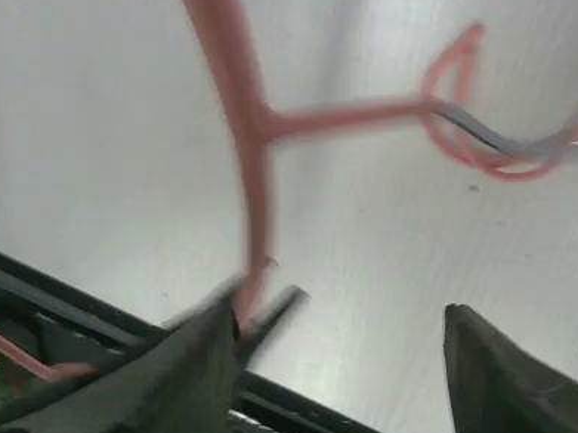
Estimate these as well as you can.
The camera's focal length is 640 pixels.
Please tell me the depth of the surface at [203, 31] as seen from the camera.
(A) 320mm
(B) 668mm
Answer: (A) 320mm
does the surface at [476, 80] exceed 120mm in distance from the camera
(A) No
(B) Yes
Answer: (B) Yes
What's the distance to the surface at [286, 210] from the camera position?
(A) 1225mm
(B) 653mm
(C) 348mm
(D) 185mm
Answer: (C) 348mm
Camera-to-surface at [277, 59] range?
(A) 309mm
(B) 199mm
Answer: (A) 309mm
